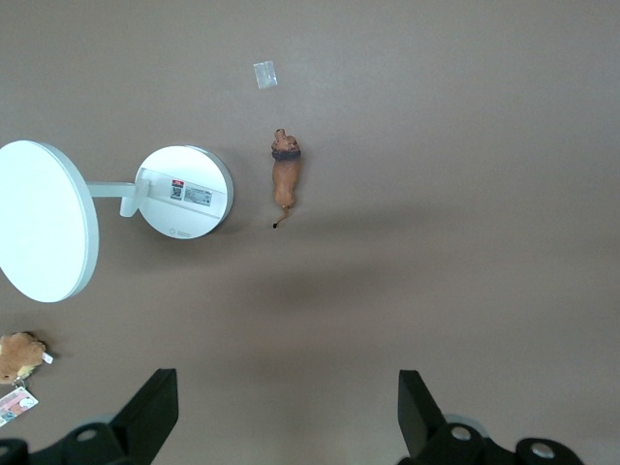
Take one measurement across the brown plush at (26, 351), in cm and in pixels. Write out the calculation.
Actual size ≈ 7.1 cm
Opposite edges: (26, 332), (26, 379)
Size in the image = 379 − 332 = 47 px
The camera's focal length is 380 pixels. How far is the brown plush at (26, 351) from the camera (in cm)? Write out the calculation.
Distance = focal length × actual size ÷ size in the image = 380 × 7.1 ÷ 47 = 57.4 cm
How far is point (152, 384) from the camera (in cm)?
13.5
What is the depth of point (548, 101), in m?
0.473
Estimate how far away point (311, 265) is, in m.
0.528
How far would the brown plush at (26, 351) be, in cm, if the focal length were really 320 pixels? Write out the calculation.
Distance = focal length × actual size ÷ size in the image = 320 × 7.1 ÷ 47 = 48.3 cm
